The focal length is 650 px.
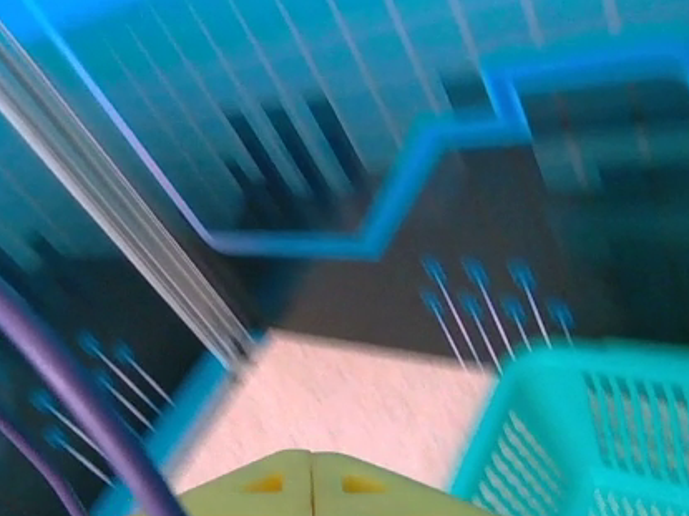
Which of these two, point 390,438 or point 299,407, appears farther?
point 299,407

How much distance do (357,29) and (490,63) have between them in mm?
83

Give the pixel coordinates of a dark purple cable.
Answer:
[22, 337]

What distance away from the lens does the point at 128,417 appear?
716mm

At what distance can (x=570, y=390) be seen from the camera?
1.452 feet

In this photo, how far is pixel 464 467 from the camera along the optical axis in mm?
407

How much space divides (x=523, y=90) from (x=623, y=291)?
0.162 meters

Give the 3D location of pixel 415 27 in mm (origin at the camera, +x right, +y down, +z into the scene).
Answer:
(40, -132, 370)

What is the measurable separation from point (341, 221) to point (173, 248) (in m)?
0.259

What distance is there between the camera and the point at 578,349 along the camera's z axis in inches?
17.22

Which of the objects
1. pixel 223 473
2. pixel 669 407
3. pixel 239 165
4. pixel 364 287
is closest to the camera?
pixel 669 407

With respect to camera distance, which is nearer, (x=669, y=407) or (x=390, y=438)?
(x=669, y=407)

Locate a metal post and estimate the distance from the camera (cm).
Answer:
(39, 120), 60.6 cm

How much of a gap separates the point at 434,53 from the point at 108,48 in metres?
0.292

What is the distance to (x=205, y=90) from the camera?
501mm

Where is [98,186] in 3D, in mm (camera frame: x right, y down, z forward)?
(-254, -74, 655)

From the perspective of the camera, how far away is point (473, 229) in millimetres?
469

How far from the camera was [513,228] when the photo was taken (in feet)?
1.472

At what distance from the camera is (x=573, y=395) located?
1.457 feet
